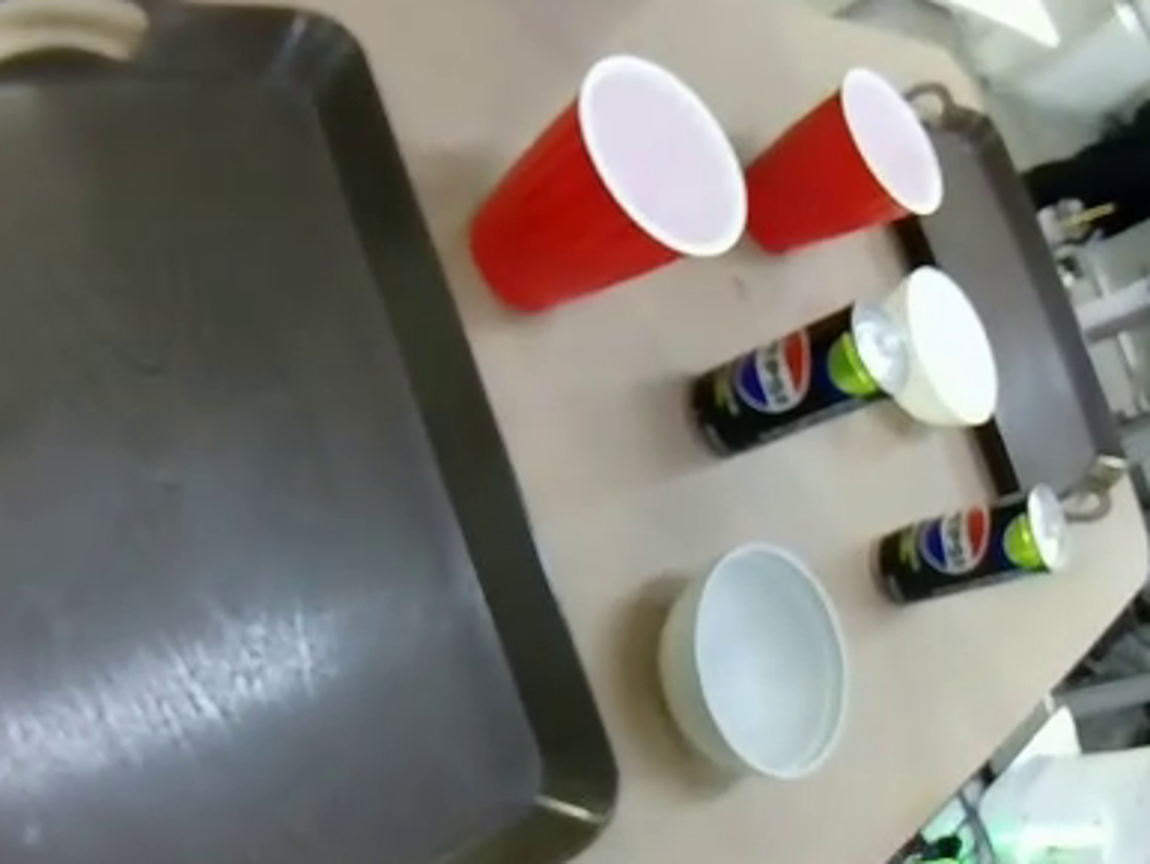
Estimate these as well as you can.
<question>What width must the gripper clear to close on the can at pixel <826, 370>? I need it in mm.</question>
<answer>46</answer>
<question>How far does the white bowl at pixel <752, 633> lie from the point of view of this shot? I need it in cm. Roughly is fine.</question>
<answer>55</answer>
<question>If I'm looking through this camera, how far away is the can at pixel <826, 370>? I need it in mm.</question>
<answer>531</answer>
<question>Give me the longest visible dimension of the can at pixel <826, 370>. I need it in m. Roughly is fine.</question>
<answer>0.12</answer>
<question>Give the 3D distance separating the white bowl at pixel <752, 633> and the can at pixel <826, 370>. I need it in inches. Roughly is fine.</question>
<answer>5</answer>
